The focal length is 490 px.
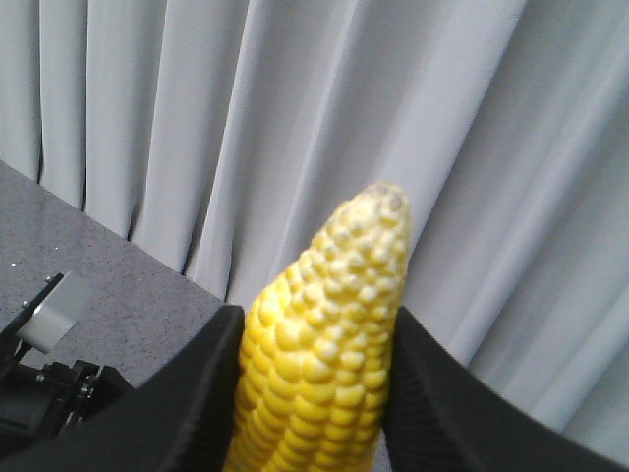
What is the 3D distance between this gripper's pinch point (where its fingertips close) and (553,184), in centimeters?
44.8

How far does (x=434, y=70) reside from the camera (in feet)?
1.701

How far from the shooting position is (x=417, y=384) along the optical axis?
8.5 cm

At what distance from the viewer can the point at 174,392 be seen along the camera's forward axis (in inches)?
3.03

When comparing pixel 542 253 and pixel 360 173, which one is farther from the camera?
pixel 360 173

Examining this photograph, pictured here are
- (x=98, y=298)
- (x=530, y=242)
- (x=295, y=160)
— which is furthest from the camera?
(x=98, y=298)

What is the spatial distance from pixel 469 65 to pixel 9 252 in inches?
28.87

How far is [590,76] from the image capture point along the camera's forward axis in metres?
0.454

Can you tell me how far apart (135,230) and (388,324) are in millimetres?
856

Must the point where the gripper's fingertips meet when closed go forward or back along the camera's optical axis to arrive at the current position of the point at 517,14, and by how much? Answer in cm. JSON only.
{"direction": "forward", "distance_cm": 33.4}

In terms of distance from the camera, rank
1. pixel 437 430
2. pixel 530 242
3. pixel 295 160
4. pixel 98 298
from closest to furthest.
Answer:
pixel 437 430 → pixel 530 242 → pixel 295 160 → pixel 98 298

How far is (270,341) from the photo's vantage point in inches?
3.85

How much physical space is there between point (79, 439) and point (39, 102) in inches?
38.49

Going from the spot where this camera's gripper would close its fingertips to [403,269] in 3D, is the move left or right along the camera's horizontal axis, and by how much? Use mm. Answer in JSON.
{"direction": "right", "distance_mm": 18}

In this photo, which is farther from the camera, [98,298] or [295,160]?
[98,298]

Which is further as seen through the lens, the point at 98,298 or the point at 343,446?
the point at 98,298

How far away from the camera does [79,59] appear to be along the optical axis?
31.12 inches

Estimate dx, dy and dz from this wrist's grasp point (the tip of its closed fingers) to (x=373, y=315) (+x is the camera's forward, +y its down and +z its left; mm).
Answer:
(-26, -12, -11)

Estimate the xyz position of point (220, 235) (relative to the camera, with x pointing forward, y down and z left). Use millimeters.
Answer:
(752, 24, 145)

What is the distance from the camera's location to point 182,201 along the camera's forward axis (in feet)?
2.554

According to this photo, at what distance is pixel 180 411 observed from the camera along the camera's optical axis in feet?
0.234

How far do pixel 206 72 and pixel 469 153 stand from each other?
37.8 centimetres

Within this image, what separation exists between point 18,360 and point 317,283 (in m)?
0.284

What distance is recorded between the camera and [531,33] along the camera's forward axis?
0.471 m

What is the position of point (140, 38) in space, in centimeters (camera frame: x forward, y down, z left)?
(72.6, -27.0, 25.9)

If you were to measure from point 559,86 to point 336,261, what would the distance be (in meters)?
0.469

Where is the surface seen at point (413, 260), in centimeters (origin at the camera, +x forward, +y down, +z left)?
(61.8, 5.1, -12.6)
